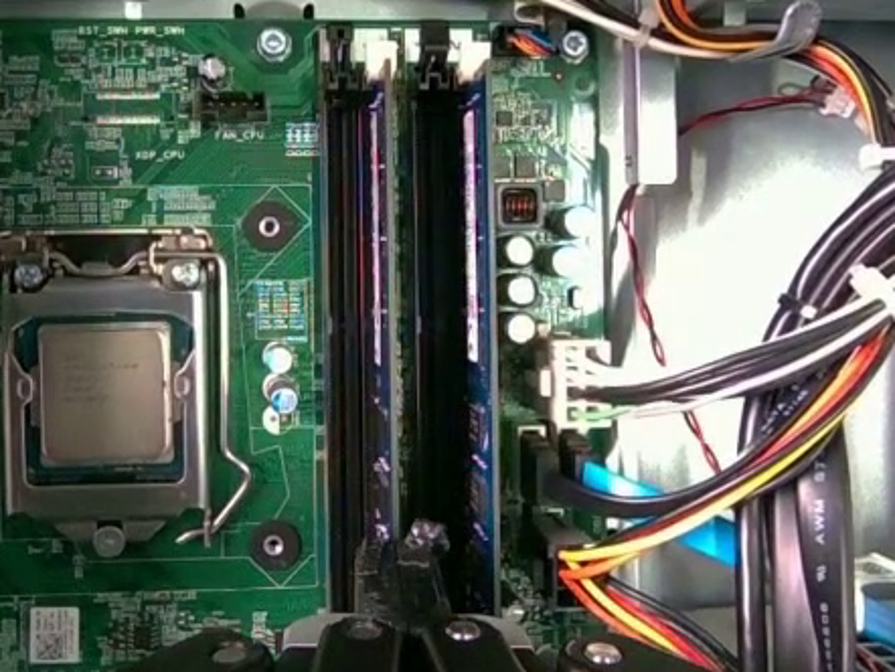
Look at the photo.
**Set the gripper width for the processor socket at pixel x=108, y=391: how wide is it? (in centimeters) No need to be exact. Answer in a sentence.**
From the image, the width of the processor socket at pixel x=108, y=391 is estimated at 3 centimeters.

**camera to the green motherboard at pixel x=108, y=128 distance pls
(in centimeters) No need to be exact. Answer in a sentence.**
Seen from the camera, the green motherboard at pixel x=108, y=128 lies at a depth of 19 centimeters.

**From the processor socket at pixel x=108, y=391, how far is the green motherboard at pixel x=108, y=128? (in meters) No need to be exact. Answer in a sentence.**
The processor socket at pixel x=108, y=391 and the green motherboard at pixel x=108, y=128 are 0.06 meters apart.

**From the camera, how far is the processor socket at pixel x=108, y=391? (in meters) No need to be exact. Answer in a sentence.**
The processor socket at pixel x=108, y=391 lies at roughly 0.18 meters from the camera.

